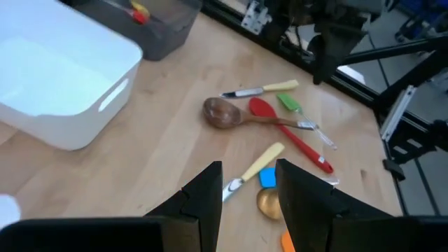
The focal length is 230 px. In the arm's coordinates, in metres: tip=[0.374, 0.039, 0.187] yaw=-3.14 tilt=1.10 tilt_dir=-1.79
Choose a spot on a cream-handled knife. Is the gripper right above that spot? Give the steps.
Cream-handled knife: at (276, 149)
Going straight down, the gripper lands at: (164, 251)
Gap right in the image ≈ 0.153 m
Gap up in the image ≈ 0.164 m
Image right, in the arm's axes = (cos(yaw), sin(yaw)) = (cos(-3.14), sin(-3.14)) = (-1.000, -0.002)
Image up, in the arm's axes = (-sin(yaw), cos(yaw)) = (0.002, -1.000)
Move = gap right · image right + gap up · image up = 0.153 · (-1.000, -0.002) + 0.164 · (0.002, -1.000) = (-0.153, -0.164) m
Target = tip + move = (0.374, 0.039) + (-0.153, -0.164) = (0.221, -0.125) m
Length of the move = √((-0.153)² + (-0.164)²) = 0.224 m
Lined up (within 0.02 m)? 0.224 ≥ 0.02, so no
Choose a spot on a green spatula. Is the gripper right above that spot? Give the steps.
Green spatula: at (290, 103)
Going straight down, the gripper lands at: (164, 251)
Gap right in the image ≈ 0.203 m
Gap up in the image ≈ 0.289 m
Image right, in the arm's axes = (cos(yaw), sin(yaw)) = (cos(-3.14), sin(-3.14)) = (-1.000, -0.002)
Image up, in the arm's axes = (-sin(yaw), cos(yaw)) = (0.002, -1.000)
Move = gap right · image right + gap up · image up = 0.203 · (-1.000, -0.002) + 0.289 · (0.002, -1.000) = (-0.202, -0.289) m
Target = tip + move = (0.374, 0.039) + (-0.202, -0.289) = (0.172, -0.250) m
Length of the move = √((-0.202)² + (-0.289)²) = 0.353 m
Lined up (within 0.02 m)? 0.353 ≥ 0.02, so no
